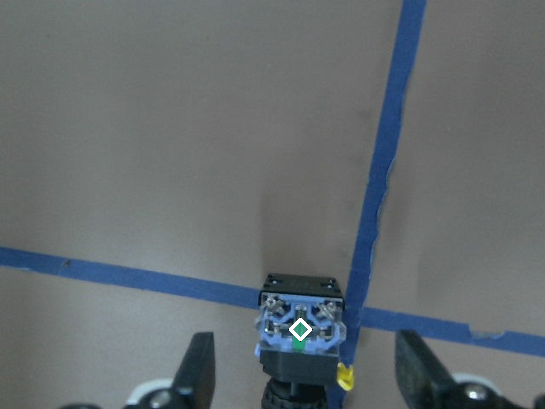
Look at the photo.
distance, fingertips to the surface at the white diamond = 9 mm
